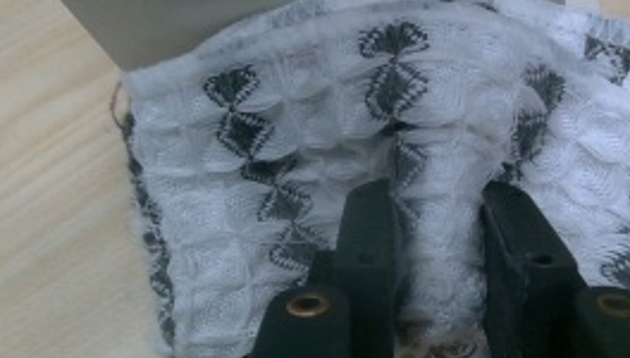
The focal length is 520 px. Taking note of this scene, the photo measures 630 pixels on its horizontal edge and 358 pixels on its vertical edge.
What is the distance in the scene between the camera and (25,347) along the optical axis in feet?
0.461

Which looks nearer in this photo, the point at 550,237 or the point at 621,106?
the point at 550,237

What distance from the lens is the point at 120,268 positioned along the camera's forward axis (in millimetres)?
145

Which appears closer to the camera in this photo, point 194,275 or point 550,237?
point 550,237

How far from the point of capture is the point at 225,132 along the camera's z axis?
109mm

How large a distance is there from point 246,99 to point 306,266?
0.116 ft

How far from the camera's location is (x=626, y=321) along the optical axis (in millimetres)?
62

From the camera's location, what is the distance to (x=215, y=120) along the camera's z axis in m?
0.109

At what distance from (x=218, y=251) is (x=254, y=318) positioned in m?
0.015

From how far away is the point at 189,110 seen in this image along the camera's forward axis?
0.111 meters

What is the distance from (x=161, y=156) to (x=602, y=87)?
102 millimetres

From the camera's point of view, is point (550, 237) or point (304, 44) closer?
point (550, 237)

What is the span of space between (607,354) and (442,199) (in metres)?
0.041

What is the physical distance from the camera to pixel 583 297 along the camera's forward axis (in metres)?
0.067

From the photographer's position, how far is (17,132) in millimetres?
168

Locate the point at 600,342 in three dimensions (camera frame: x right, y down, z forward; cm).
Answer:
(3.5, 2.0, 5.8)

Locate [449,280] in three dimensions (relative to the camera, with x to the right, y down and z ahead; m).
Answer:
(0.024, 0.018, 0.089)

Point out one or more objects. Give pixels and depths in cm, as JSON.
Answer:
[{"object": "white waffle cloth", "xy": [273, 144], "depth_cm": 10.8}]
